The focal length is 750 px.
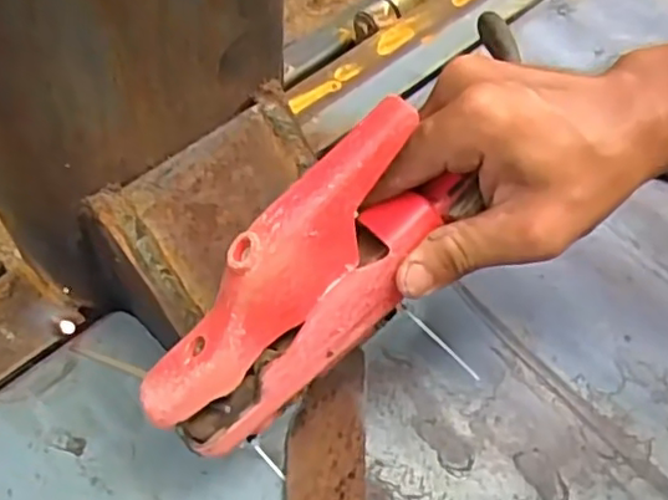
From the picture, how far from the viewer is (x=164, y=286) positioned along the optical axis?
0.34m

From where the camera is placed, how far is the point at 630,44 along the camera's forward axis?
531 mm

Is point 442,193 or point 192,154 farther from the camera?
point 192,154

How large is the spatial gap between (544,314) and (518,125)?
0.531 ft

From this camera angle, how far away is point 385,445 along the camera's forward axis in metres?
0.37

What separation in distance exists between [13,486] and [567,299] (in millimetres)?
300

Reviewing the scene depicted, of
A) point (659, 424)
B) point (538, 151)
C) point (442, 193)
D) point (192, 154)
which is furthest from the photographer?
point (659, 424)

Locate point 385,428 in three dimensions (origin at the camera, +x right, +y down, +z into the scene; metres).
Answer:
(0.025, 0.089, 0.372)

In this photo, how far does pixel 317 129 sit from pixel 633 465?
255 millimetres

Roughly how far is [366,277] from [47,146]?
133 mm

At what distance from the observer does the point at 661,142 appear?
298 mm

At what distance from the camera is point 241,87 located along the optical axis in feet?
1.15

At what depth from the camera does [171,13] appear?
286mm

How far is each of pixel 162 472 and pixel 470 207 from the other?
19.0cm

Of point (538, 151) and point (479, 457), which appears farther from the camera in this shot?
point (479, 457)

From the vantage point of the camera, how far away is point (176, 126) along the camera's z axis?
1.091 ft

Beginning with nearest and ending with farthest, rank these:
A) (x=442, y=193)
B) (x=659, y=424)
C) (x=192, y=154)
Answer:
(x=442, y=193)
(x=192, y=154)
(x=659, y=424)

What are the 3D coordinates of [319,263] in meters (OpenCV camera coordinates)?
(-0.006, 0.005, 0.289)

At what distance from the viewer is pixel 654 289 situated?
1.395ft

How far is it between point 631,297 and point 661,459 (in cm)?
9.1

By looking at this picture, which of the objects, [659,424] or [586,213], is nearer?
[586,213]

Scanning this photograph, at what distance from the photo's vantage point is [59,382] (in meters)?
0.37

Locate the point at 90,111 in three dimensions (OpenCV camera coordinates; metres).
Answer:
(-0.094, -0.053, 0.288)
